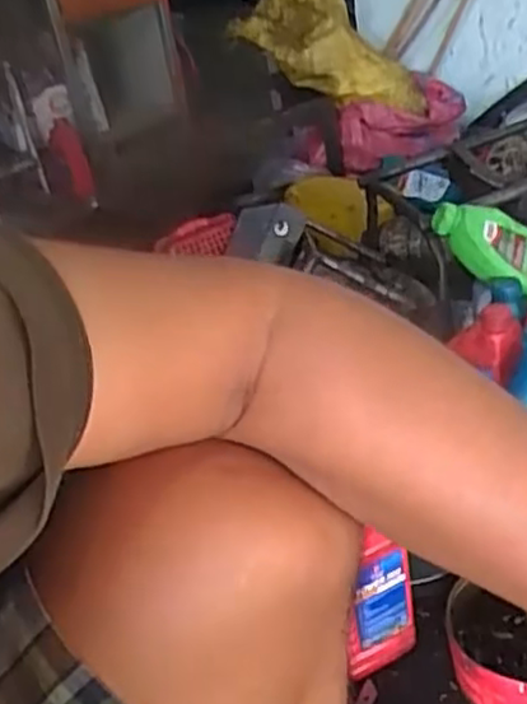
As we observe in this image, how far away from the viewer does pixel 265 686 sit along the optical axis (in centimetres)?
32.1

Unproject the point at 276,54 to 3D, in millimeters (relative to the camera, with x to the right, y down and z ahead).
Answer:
(35, -655, 1873)

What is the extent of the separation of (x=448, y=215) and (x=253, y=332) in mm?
909

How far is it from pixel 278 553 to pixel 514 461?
10.0 cm

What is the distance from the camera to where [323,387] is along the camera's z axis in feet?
1.047

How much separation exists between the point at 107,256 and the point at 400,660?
71.8 cm

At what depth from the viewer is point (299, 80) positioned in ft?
6.170

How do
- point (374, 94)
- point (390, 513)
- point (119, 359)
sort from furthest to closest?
point (374, 94), point (390, 513), point (119, 359)

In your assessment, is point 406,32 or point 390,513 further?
point 406,32

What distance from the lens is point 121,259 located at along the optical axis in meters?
0.324

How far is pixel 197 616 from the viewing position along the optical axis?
1.011 feet

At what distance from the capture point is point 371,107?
6.019ft

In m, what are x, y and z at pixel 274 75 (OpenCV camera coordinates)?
(0.031, -0.630, 1.940)

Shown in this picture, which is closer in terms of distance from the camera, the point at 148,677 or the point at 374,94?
the point at 148,677

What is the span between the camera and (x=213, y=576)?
1.013 feet

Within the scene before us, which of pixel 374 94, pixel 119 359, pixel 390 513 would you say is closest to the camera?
pixel 119 359

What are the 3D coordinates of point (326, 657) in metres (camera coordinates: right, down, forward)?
(0.029, 0.139, 0.357)

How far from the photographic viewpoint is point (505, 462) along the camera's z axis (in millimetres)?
300

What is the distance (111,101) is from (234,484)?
7.341 ft

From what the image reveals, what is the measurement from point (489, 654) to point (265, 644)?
2.076ft

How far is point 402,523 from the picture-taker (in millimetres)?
325

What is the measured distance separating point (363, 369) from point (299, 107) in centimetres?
171.2

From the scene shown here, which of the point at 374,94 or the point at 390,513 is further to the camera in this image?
the point at 374,94
